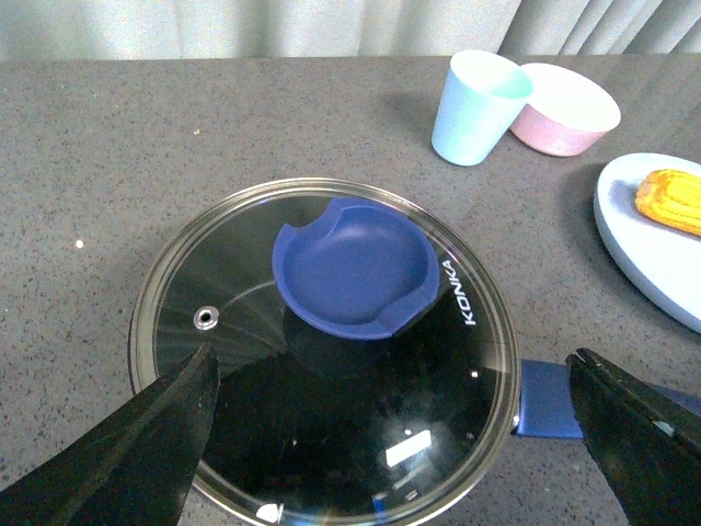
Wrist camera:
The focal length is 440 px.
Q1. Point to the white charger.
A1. This image doesn't seem to have a white charger in it.

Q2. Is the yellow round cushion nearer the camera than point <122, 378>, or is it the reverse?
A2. I can't see the yellow round cushion here.

Q3. How far back from the lens is point <315, 124>, in cm? No need to be exact.
A3. 42 centimetres

Q4. Who is nearer to the camera, point <73, 237> or the knob?
A4. the knob

